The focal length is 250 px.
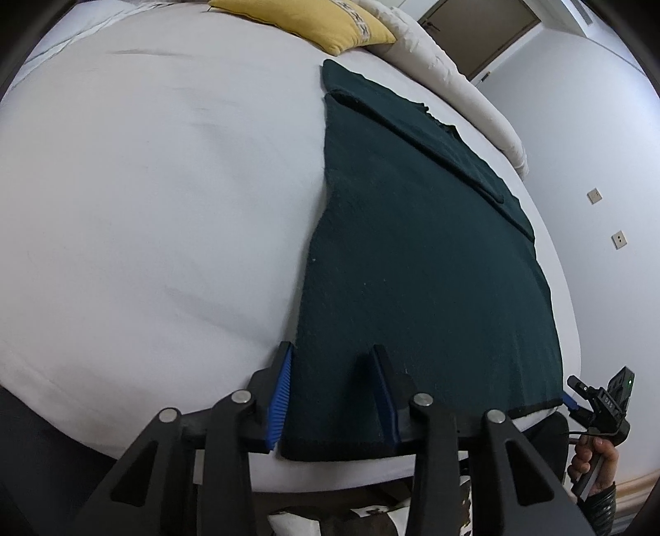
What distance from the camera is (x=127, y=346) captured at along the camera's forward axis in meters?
0.08

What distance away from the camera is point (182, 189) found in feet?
0.39

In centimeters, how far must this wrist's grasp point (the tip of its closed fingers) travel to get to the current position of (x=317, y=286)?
3.5

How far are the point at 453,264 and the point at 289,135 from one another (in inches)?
7.02

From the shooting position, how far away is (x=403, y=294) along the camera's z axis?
0.16 m

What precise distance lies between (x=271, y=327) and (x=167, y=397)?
59 millimetres

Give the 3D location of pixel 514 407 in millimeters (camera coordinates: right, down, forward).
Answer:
(180, 120, 178)

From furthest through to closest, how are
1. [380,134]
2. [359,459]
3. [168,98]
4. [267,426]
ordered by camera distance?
[380,134] → [168,98] → [359,459] → [267,426]

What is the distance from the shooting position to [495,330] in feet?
0.65

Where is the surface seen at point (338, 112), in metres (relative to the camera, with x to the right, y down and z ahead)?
(0.008, -0.187, 0.230)

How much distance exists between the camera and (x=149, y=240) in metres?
0.10

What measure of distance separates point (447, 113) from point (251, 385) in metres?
0.84

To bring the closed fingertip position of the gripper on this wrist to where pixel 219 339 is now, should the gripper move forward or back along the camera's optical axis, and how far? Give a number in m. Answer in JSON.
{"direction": "back", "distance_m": 0.027}

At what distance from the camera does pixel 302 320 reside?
124mm

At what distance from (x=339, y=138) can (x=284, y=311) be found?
17.3 cm

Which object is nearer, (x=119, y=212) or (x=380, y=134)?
(x=119, y=212)

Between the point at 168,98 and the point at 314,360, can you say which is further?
the point at 168,98

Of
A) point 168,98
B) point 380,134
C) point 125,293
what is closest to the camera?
point 125,293

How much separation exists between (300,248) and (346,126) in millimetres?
165

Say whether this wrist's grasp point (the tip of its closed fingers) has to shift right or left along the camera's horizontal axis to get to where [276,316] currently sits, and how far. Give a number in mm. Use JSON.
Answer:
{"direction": "left", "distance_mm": 26}

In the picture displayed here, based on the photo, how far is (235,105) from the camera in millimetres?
170

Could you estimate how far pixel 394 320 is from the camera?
148mm

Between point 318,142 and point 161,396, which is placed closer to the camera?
point 161,396

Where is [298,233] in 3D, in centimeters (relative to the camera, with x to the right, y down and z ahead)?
(-1.9, -3.0, 14.7)

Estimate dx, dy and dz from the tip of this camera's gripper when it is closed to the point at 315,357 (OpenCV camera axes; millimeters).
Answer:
(-7, 0, -12)

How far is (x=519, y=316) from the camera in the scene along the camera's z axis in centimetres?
23.6

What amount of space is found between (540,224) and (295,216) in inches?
34.76
